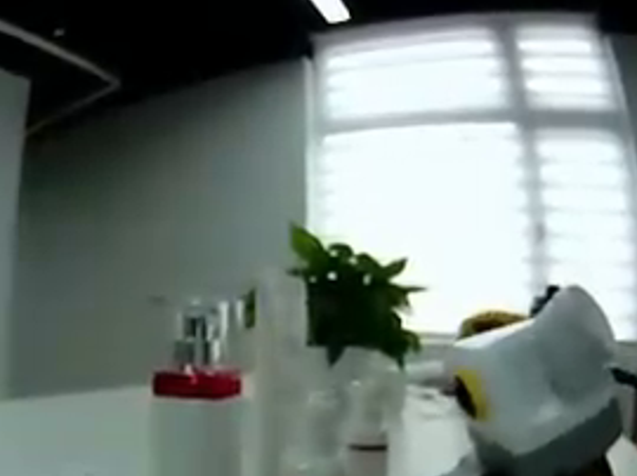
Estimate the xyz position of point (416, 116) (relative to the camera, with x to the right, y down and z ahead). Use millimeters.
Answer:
(519, -650, 2554)

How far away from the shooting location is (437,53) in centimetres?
259.2

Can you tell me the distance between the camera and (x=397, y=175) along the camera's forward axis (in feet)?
8.278

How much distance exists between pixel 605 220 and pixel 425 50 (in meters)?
1.269

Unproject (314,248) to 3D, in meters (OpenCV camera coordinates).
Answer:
(-0.007, 0.023, 1.071)

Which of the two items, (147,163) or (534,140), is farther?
(147,163)

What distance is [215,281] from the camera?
2718 mm

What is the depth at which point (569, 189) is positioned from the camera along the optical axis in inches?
87.42

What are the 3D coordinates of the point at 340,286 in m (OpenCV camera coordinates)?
(0.043, 0.093, 0.967)

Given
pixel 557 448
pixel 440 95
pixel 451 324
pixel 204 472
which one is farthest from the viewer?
pixel 440 95

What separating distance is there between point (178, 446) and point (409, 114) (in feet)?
8.335

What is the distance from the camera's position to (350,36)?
109.72 inches

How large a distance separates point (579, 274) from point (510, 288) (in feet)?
1.149

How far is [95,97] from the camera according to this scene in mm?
3248

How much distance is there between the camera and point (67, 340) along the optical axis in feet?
9.906

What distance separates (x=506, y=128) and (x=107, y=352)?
2.655m

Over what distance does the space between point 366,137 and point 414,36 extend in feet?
2.284

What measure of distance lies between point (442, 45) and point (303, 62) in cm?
80.0

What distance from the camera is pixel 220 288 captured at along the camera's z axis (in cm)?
270.1

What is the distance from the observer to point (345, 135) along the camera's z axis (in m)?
2.667

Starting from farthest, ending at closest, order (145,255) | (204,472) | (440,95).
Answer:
(145,255)
(440,95)
(204,472)

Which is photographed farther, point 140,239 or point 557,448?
point 140,239
